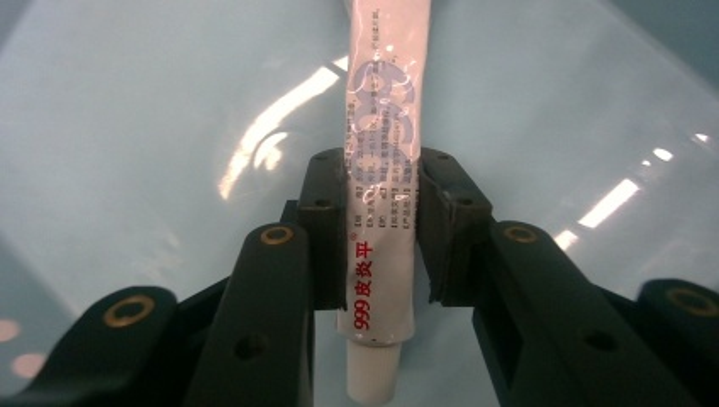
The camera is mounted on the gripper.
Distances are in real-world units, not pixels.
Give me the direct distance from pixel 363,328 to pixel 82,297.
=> roughly 10.5 cm
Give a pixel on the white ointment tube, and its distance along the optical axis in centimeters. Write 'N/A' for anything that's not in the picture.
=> 380,211, 8.4 cm
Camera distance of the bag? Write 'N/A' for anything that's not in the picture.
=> N/A
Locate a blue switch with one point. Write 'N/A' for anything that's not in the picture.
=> N/A
